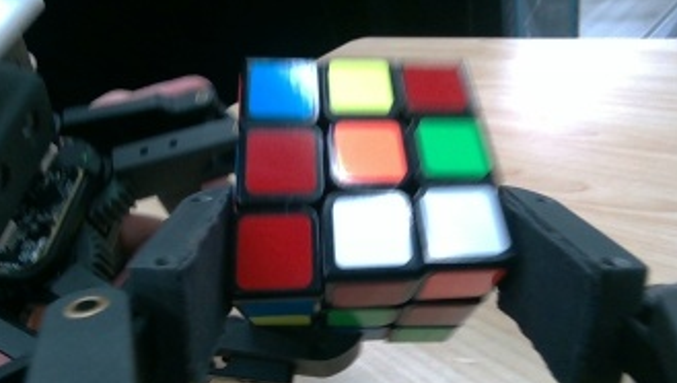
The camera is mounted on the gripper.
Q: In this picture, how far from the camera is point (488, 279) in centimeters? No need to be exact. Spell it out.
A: nine centimetres
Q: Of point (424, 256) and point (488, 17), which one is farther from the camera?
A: point (488, 17)
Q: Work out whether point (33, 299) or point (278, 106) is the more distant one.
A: point (33, 299)
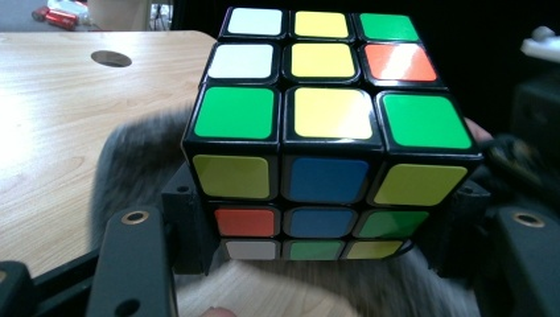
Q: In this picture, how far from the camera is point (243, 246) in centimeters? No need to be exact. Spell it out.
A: ten centimetres
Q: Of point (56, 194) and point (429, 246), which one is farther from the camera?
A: point (56, 194)
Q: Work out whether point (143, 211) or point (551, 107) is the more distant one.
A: point (551, 107)
